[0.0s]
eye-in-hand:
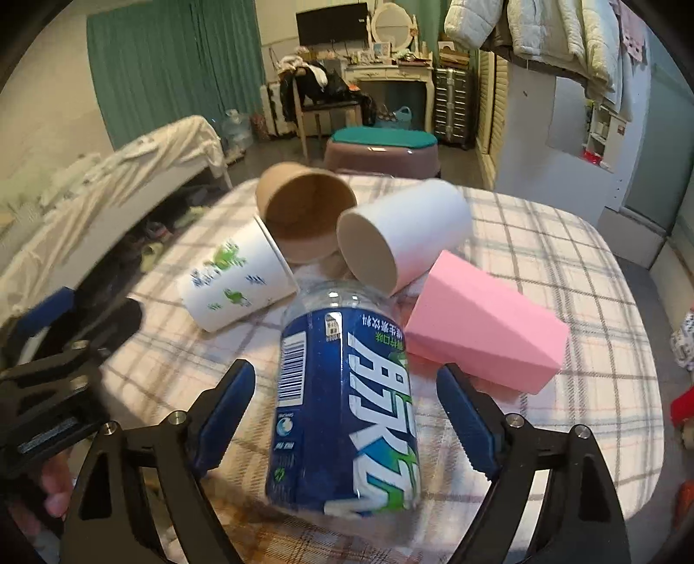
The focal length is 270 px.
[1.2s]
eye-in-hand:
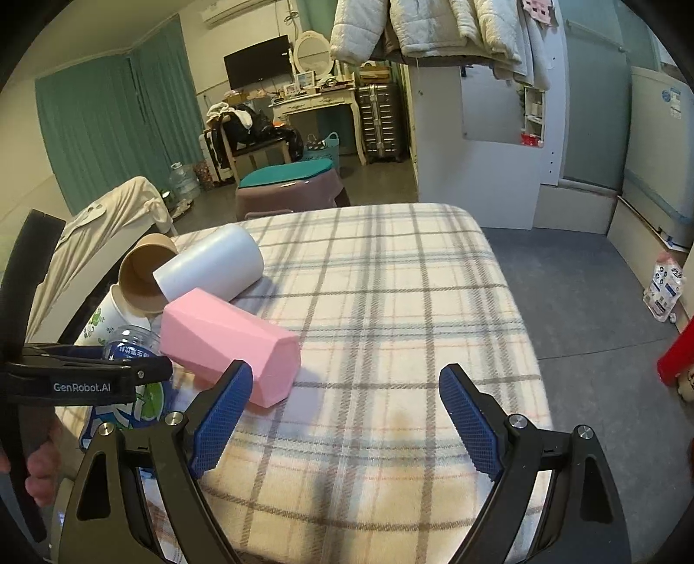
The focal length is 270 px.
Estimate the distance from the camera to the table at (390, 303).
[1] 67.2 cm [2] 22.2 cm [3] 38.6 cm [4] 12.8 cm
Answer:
2
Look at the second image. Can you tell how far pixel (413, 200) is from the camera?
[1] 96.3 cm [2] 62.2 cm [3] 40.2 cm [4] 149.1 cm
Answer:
4
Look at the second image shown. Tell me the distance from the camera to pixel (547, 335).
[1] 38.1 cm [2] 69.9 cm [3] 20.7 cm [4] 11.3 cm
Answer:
2
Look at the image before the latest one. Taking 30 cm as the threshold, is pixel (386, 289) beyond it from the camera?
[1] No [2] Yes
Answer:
1
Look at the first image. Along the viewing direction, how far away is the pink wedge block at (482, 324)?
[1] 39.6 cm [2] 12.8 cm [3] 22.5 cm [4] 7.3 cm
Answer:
2
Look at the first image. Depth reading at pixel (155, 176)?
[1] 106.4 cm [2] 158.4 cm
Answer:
1
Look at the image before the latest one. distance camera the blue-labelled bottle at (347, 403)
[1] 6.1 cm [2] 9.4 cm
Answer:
2
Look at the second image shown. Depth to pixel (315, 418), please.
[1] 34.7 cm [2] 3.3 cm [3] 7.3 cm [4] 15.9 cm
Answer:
4
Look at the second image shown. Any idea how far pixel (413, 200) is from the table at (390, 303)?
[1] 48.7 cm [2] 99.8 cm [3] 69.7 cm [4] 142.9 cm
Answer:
4
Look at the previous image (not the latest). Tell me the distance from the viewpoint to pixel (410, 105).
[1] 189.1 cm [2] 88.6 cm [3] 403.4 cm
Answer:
1
